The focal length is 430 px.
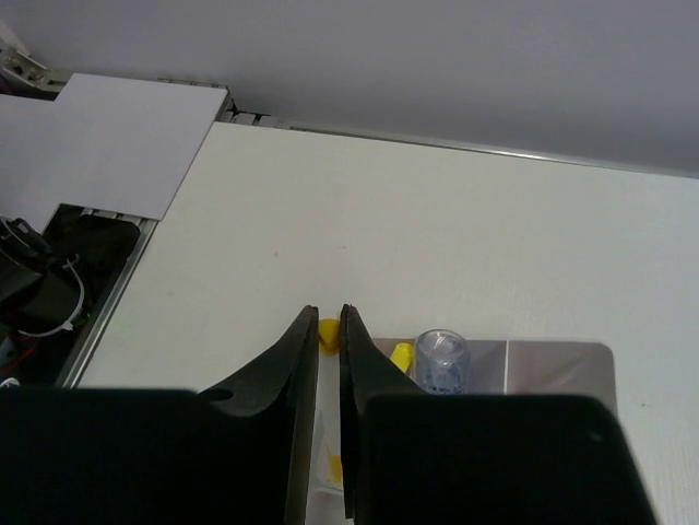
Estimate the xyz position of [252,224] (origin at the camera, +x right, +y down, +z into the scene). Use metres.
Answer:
(-0.097, -0.044, 0.428)

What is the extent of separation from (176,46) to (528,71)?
14.93 inches

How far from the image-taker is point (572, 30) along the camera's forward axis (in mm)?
357

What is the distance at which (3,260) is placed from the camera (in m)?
0.28

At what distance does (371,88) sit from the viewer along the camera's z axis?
0.47 meters

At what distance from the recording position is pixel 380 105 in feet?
1.58

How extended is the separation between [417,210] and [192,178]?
24.3 cm

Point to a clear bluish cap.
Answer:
(440, 361)

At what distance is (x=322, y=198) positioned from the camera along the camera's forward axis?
0.43 m

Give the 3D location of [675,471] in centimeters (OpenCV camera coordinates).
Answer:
(23.2, 14.4, 30.1)

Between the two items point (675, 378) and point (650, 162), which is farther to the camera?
point (650, 162)

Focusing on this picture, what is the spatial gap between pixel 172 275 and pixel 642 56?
464 mm

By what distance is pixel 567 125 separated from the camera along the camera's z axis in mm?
443

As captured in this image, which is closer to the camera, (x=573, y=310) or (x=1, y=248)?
(x=1, y=248)

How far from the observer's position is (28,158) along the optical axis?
493 mm

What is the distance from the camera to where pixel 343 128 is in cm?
51.8

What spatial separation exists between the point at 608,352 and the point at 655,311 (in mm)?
191

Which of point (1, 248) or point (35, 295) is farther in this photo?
point (35, 295)
